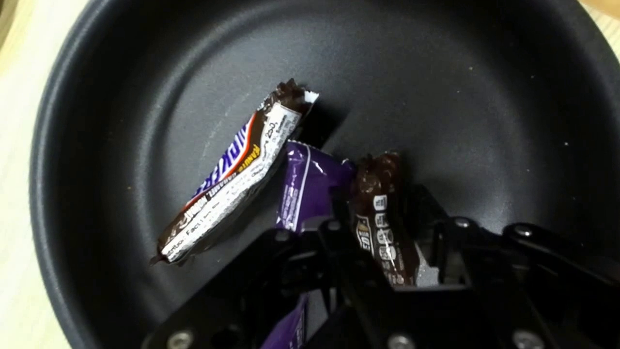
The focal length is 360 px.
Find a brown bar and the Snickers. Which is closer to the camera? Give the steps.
Brown bar: pixel (382, 208), depth ≈ 16.7 cm
Snickers: pixel (238, 179), depth ≈ 19.0 cm
Comparison: 16.7 < 19.0
Closer to the camera: brown bar
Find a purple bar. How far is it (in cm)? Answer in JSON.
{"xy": [310, 183], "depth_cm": 17.3}
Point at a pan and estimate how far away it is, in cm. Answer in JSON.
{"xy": [387, 72], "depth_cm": 19.6}
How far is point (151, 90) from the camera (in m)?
0.22
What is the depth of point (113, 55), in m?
0.19
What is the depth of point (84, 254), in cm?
20.9
